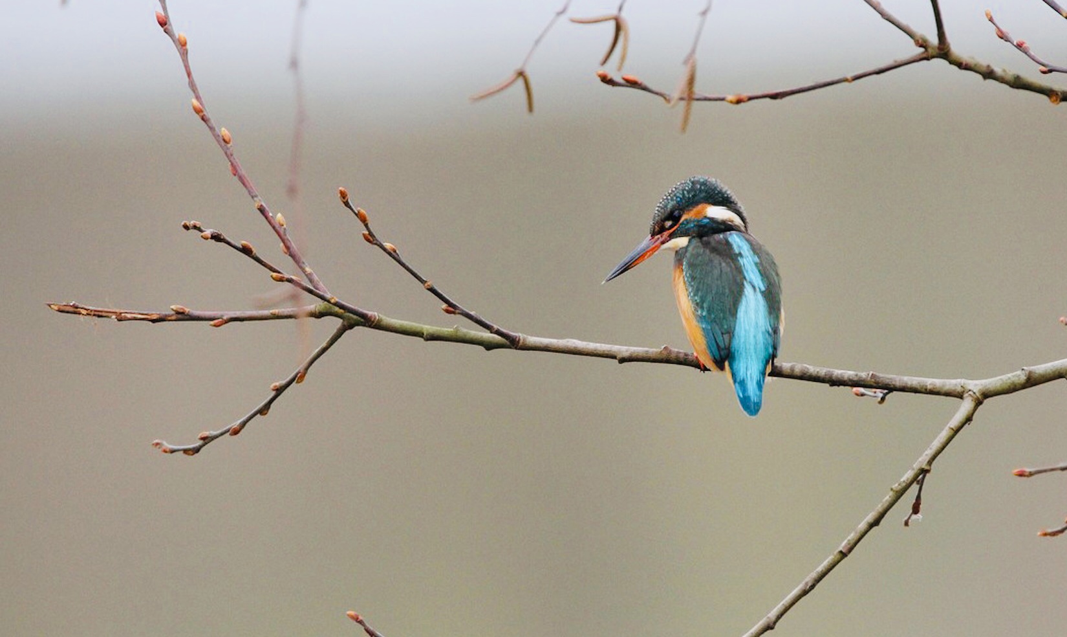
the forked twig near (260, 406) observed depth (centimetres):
75.8
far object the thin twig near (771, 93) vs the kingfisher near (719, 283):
kingfisher
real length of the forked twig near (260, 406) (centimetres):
10.7
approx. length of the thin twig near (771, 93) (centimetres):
14.6
